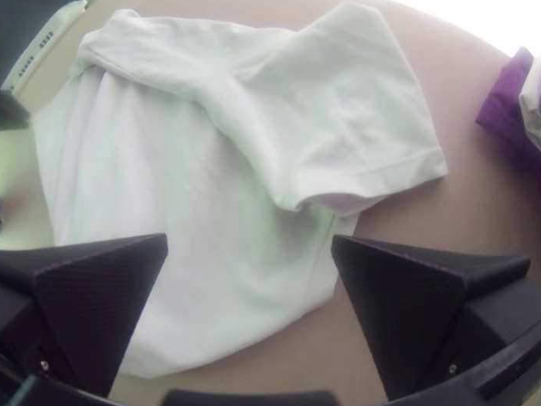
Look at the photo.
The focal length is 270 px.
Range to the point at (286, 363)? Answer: 202 mm
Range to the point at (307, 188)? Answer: 190 mm
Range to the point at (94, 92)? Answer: 317 mm
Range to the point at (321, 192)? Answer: 188 mm
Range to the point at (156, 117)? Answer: 284 mm
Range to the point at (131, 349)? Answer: 185 mm
